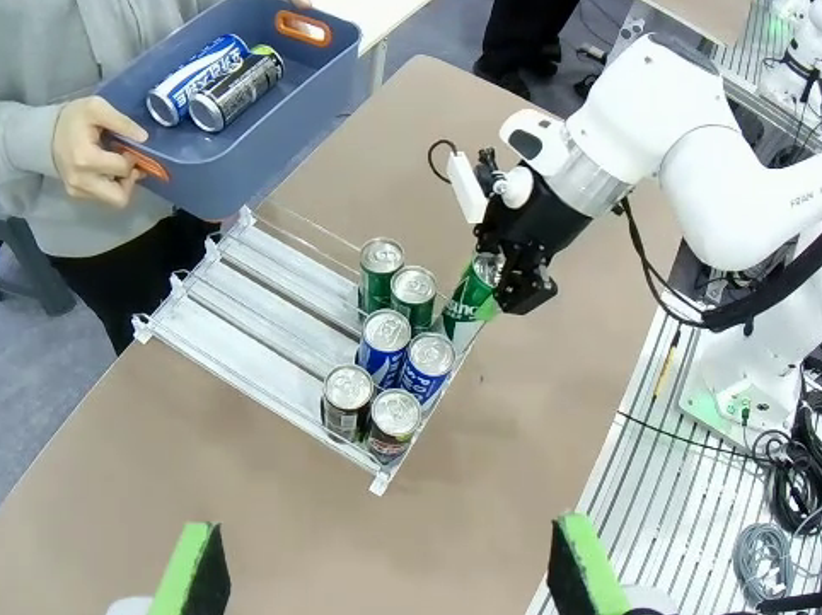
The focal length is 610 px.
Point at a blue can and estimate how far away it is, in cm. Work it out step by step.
Location: (430, 355)
Opposite edges: (406, 358), (445, 379)
Size in pixels = √((445 − 406)² + (379 − 358)²) = 44 px
True size ≈ 4.6 cm
Distance = focal length × true size / size in pixels = 610 × 4.6 / 44 = 63.8 cm
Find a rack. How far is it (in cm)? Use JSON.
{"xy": [263, 312], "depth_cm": 79.5}
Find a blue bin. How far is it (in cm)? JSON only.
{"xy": [207, 172], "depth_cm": 53.2}
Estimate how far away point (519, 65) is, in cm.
249.7
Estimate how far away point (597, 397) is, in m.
0.806
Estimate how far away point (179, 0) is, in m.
0.653
